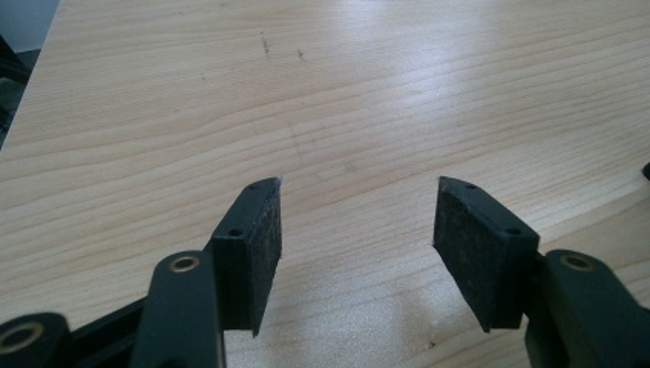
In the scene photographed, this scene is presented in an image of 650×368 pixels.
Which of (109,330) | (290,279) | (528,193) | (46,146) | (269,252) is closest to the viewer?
(109,330)

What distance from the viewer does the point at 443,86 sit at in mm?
198

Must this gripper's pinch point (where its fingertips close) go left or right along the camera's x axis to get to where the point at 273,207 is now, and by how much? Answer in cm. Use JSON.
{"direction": "left", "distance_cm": 2.4}

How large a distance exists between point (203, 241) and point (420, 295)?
0.09 metres

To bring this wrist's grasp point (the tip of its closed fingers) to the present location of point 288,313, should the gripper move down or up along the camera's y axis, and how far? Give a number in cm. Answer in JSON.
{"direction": "down", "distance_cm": 4.0}

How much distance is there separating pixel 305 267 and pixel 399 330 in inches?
1.63

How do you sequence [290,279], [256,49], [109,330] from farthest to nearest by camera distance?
1. [256,49]
2. [290,279]
3. [109,330]

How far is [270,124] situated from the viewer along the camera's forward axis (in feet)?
0.60

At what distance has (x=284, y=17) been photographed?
0.830 feet

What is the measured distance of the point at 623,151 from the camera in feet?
0.54

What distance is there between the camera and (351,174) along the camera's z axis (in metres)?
0.16

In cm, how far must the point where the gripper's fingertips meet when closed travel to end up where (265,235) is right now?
3.9

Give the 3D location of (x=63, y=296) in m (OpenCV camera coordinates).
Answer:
(-0.101, 0.044, 0.127)

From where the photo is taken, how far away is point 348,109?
0.616 feet

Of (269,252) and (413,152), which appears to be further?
(413,152)

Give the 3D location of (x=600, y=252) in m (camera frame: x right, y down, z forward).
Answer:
(0.109, 0.027, 0.131)

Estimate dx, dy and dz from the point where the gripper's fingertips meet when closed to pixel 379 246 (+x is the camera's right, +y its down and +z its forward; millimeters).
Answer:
(12, 18, 23)

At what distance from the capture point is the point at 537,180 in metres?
0.15

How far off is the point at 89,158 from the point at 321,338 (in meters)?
0.15

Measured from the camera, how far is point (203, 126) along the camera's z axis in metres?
0.18

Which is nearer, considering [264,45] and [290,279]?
[290,279]

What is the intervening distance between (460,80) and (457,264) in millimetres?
146

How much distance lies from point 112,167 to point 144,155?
0.63 inches

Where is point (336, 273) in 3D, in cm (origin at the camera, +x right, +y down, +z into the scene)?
(0.4, 3.5, 13.0)

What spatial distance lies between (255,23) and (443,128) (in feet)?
0.54

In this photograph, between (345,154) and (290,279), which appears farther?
(345,154)

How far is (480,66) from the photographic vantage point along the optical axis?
20.9 centimetres
